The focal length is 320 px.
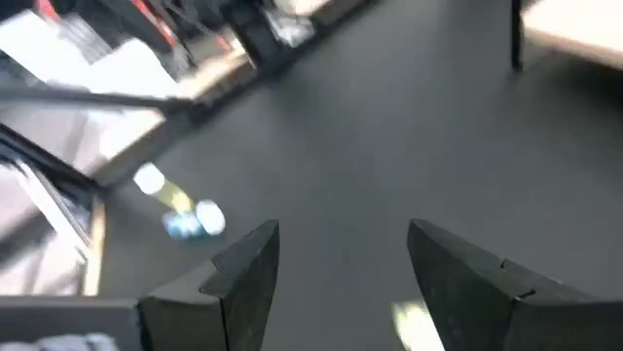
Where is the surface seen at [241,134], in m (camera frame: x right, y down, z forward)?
(-0.097, -0.058, 0.428)

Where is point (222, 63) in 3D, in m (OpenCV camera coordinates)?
(-0.163, -0.203, 0.564)

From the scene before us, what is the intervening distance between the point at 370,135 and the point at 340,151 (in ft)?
0.12

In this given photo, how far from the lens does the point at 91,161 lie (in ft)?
1.78

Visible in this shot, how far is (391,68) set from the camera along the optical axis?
1.222 ft

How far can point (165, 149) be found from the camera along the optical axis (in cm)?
49.3

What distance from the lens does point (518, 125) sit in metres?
0.26

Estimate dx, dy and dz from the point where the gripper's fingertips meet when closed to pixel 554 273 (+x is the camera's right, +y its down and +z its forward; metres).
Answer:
(0.137, 0.040, 0.080)

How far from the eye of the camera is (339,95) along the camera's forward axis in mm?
386

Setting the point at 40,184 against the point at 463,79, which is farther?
the point at 40,184

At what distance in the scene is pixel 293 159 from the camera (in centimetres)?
35.3

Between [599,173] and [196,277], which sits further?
[599,173]

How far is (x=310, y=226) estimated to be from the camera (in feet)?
0.95

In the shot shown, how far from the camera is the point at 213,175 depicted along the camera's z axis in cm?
40.0

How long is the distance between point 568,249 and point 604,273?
20 millimetres

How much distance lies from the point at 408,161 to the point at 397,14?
0.27 meters

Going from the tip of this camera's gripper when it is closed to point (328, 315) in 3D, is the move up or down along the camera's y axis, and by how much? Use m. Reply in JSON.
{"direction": "down", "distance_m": 0.085}

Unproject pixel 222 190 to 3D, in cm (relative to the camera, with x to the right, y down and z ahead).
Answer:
(-10.8, 1.6, 37.4)

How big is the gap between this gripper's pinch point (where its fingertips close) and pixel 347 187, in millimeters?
190

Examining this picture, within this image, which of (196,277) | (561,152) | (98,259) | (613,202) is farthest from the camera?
(98,259)

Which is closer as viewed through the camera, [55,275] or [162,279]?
[162,279]

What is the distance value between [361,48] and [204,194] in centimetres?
28.3

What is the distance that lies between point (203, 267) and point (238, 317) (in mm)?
13

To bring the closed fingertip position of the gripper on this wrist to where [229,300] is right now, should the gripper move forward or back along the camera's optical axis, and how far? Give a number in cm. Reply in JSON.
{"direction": "back", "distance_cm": 5.0}

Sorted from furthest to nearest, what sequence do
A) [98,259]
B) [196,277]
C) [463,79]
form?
[98,259]
[463,79]
[196,277]

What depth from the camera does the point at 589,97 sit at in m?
0.24

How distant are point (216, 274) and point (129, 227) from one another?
41.5 centimetres
